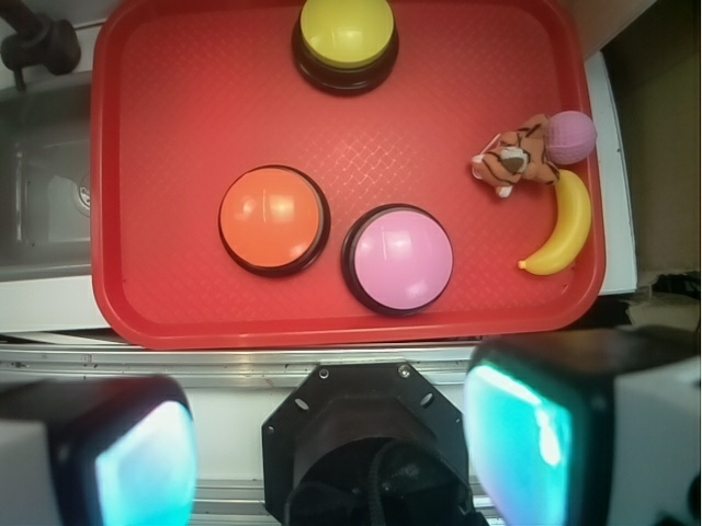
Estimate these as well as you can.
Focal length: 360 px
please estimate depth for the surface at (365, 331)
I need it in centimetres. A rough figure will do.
28 cm
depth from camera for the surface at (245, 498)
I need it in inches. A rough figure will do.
11 in
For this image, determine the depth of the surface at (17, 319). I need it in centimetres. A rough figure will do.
29 cm
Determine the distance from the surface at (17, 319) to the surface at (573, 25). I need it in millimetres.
543 mm
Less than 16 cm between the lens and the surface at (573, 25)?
Nope
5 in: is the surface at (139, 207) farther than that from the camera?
Yep
